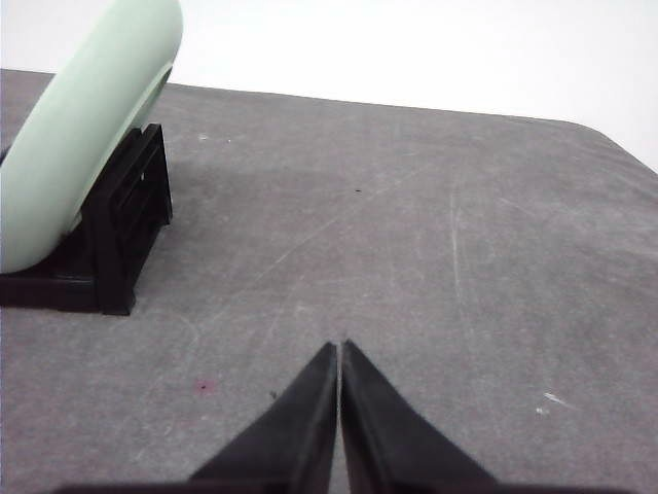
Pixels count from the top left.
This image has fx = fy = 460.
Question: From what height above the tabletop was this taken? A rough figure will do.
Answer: roughly 205mm

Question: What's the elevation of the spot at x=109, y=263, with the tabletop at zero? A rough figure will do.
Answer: roughly 37mm

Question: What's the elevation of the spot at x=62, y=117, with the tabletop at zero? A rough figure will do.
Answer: roughly 130mm

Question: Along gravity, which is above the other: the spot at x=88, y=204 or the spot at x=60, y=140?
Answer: the spot at x=60, y=140

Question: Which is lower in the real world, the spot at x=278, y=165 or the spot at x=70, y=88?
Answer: the spot at x=278, y=165

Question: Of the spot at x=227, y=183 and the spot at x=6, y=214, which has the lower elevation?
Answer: the spot at x=227, y=183

